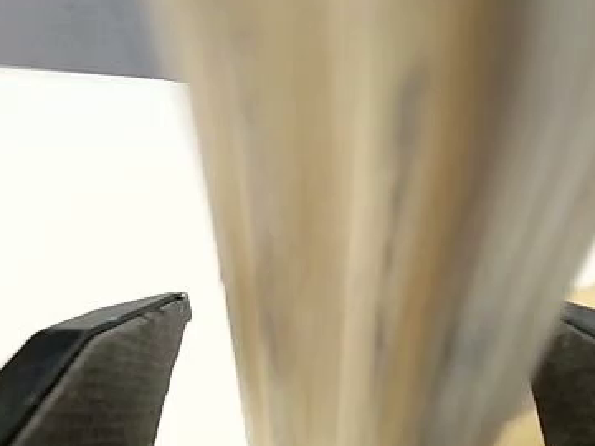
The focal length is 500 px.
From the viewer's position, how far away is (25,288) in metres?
0.245

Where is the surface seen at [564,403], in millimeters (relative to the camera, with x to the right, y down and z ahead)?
(40, 27, 68)

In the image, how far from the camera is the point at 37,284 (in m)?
0.248

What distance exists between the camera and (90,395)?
0.068 meters

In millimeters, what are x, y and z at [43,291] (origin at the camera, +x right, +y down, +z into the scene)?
(-115, 33, 246)

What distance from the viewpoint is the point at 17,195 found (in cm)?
29.3

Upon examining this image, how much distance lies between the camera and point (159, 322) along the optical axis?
9.1 centimetres

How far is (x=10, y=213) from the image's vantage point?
0.282 metres

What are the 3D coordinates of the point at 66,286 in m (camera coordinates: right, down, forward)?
(-0.107, 0.031, 0.250)

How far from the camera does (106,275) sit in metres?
0.260

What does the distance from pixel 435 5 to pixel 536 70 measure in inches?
0.47

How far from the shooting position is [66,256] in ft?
0.872

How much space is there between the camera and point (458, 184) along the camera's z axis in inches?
2.06
